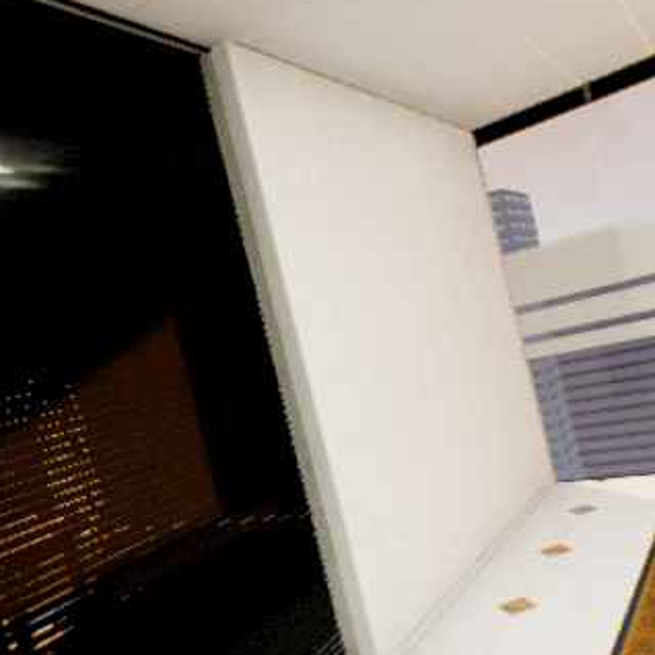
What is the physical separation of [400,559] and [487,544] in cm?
110

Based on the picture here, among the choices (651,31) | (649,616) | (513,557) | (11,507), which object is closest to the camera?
(11,507)

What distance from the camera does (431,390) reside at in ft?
13.1

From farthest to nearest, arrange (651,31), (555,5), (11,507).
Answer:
1. (651,31)
2. (555,5)
3. (11,507)

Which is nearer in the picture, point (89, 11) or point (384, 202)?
point (89, 11)

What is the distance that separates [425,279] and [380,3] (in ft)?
5.55

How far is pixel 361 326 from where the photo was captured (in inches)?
137

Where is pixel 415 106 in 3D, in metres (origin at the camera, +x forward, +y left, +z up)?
(4.59, -0.59, 1.49)

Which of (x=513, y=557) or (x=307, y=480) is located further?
(x=513, y=557)

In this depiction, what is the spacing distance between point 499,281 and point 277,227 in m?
2.85

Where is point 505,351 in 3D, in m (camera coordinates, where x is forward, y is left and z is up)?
(5.17, -1.40, -0.20)

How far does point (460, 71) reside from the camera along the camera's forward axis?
416 cm

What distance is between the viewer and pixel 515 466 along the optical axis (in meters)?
4.84

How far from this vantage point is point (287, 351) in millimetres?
3053

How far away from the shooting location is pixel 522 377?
536cm

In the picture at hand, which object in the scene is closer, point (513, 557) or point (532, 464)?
point (513, 557)

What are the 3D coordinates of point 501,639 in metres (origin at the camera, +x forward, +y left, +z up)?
(3.05, -0.83, -1.49)

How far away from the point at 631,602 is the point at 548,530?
127cm

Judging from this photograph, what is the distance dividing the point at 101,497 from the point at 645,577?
2.74m

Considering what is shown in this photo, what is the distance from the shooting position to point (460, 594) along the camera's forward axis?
3.68 meters

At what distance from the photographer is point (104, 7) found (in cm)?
258

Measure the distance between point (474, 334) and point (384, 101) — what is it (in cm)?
170

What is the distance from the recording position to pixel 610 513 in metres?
4.39
